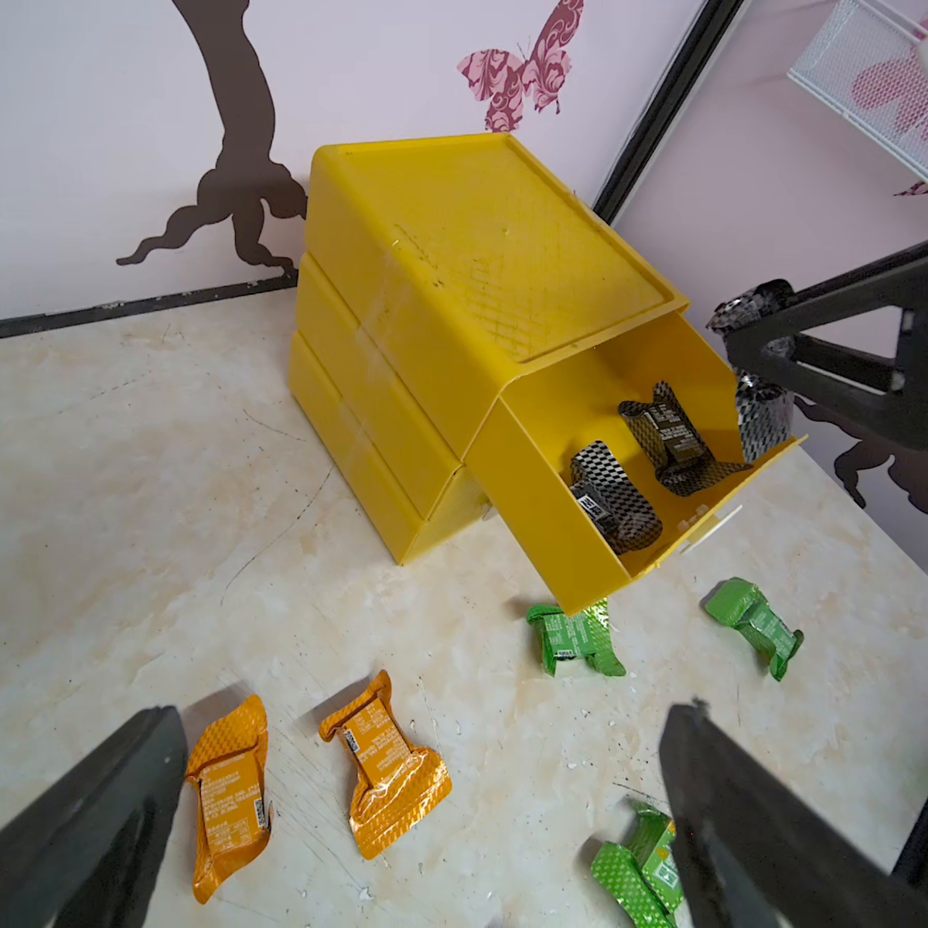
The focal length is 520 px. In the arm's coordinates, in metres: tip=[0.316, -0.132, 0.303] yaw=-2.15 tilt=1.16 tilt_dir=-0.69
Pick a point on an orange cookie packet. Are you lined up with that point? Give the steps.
Orange cookie packet: at (401, 787)
Spot straight below the gripper: (294, 842)
Offset right in the picture ≈ 0.066 m
Offset up in the picture ≈ 0.027 m
Picture right, in the arm's axes = (cos(yaw), sin(yaw)) = (cos(-2.15), sin(-2.15)) = (-0.547, -0.837)
Picture up, in the arm's axes = (-sin(yaw), cos(yaw)) = (0.837, -0.547)
Move = offset right * picture right + offset up * picture up = 0.066 * (-0.547, -0.837) + 0.027 * (0.837, -0.547) = (-0.014, -0.070) m
Goal = tip + move = (0.316, -0.132) + (-0.014, -0.070) = (0.302, -0.202) m
Distance to move = sqrt((-0.014)^2 + (-0.070)^2) = 0.071 m
Lined up (within 0.02 m)? 0.071 >= 0.02, so no
